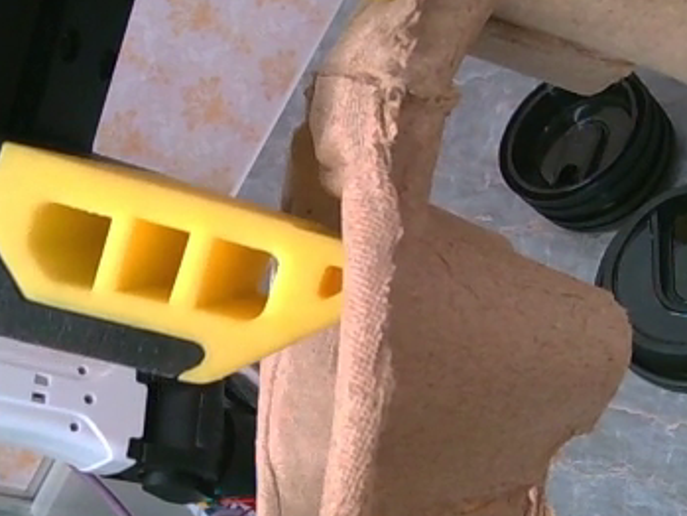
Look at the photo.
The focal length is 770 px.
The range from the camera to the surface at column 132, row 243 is 4 in.
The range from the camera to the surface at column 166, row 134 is 31 in.
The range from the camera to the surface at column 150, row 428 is 18 in.
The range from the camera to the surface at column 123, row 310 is 4 in.
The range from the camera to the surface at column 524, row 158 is 19 in.
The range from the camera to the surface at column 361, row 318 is 3 in.
